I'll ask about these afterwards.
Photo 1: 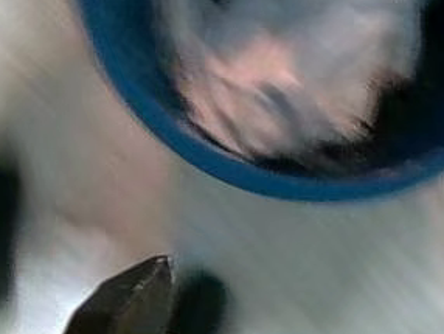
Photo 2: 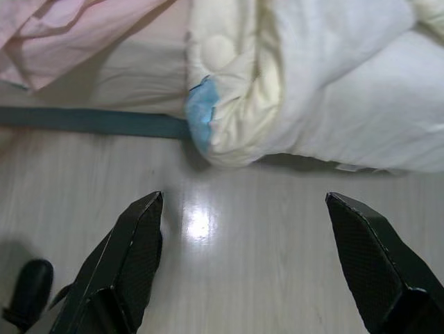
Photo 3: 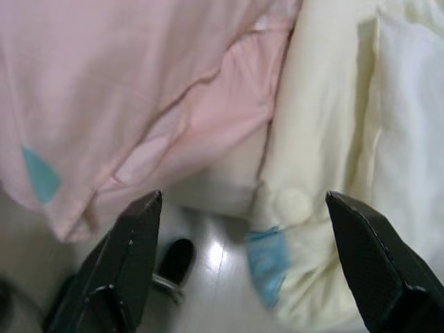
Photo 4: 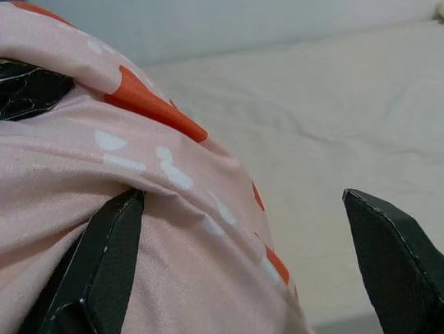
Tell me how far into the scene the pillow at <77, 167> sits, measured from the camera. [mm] 95 mm
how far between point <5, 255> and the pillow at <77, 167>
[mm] 28 mm
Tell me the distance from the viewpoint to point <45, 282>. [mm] 73 mm
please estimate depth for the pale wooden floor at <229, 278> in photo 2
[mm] 687 mm
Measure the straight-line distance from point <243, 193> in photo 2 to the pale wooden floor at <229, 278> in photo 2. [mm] 210 mm
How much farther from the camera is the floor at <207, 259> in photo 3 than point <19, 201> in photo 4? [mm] 572 mm
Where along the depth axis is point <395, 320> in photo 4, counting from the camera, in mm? 83 mm
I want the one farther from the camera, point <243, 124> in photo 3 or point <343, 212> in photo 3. point <243, 124> in photo 3
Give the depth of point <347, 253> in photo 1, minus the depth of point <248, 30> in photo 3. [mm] 335 mm
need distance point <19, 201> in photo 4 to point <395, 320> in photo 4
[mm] 99 mm
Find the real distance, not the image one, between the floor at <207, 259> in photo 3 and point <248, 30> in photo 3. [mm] 517 mm
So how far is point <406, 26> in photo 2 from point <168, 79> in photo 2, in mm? 282 mm
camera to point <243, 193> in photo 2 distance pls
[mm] 720 mm
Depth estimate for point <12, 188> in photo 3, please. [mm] 188 mm
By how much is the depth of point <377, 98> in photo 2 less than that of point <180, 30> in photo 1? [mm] 140 mm
